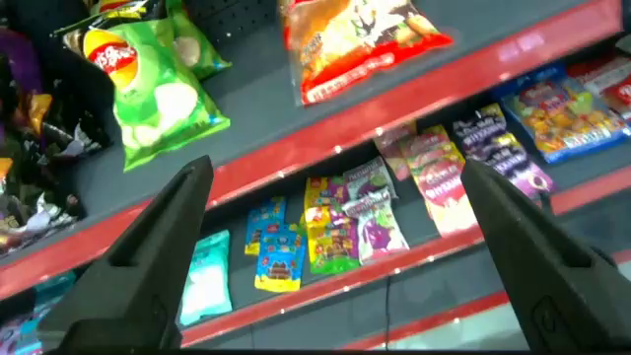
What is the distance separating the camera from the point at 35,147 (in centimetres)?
45.8

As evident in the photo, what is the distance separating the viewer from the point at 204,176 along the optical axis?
118 millimetres

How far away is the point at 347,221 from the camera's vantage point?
0.73 meters

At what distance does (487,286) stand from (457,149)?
44.5 centimetres

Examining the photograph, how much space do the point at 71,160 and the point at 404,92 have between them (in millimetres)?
510

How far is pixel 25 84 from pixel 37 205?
0.618ft

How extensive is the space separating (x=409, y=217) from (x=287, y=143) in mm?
424

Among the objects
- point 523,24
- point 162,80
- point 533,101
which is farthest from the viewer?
point 533,101

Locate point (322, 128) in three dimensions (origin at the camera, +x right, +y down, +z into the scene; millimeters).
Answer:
(7, -63, 361)

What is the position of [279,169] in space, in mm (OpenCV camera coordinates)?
(-43, -19, 381)

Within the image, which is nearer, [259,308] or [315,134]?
[315,134]

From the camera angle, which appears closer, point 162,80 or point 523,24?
point 523,24

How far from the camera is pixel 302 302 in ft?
2.39

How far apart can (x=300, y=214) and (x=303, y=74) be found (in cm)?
46.5

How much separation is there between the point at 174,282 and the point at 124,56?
391 millimetres

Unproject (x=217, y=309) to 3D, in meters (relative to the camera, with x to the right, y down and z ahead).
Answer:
(-0.229, 0.286, 0.752)

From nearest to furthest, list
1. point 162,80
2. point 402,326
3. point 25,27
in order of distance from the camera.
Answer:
1. point 162,80
2. point 25,27
3. point 402,326

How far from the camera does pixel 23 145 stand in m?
0.45

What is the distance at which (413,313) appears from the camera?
0.95 meters

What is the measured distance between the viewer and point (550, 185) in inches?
24.80

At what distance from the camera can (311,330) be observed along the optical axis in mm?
1003

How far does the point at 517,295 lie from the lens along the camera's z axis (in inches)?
3.69

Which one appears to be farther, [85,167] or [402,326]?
[402,326]
